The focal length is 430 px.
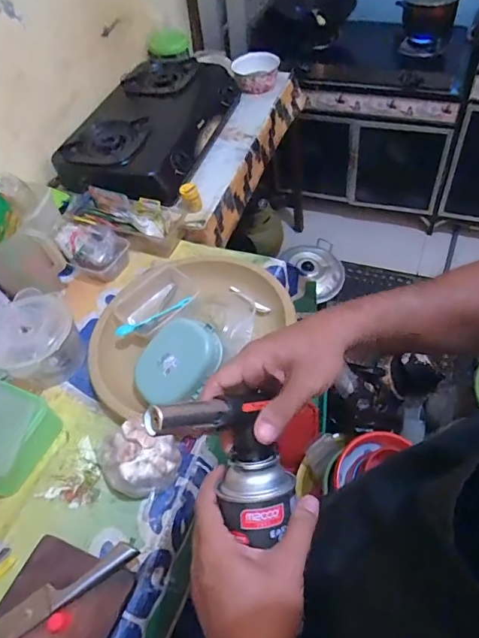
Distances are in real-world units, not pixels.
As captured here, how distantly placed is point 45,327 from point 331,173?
4.566 ft

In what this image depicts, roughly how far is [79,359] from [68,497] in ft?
0.959

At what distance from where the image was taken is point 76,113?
134.4cm

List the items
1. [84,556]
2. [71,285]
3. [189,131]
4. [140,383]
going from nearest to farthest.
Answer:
1. [84,556]
2. [140,383]
3. [71,285]
4. [189,131]

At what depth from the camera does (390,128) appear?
160.4 centimetres

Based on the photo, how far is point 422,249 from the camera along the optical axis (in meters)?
1.966

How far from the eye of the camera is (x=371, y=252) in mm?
2083

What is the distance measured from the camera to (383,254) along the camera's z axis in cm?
206.2

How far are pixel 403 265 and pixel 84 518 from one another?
1810 mm

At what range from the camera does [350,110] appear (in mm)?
1618

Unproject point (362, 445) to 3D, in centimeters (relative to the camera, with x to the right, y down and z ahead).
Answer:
(36.3, 37.2, 122.2)

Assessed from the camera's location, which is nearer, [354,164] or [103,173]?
[103,173]

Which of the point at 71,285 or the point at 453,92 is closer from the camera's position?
the point at 71,285

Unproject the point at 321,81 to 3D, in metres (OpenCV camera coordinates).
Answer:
(0.307, -0.870, 1.575)

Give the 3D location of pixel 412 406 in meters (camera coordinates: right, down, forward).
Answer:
(0.585, 0.297, 1.387)

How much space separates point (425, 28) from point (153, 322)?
140.4 cm

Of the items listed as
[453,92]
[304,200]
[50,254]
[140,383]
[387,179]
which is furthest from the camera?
[304,200]

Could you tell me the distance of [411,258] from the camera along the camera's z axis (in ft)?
6.626

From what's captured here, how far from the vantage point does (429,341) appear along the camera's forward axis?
37.8 cm

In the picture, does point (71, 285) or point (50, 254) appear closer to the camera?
point (50, 254)

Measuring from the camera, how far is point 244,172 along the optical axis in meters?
1.269

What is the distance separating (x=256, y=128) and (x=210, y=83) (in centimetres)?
17.8

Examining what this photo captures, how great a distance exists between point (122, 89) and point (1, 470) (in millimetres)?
1101
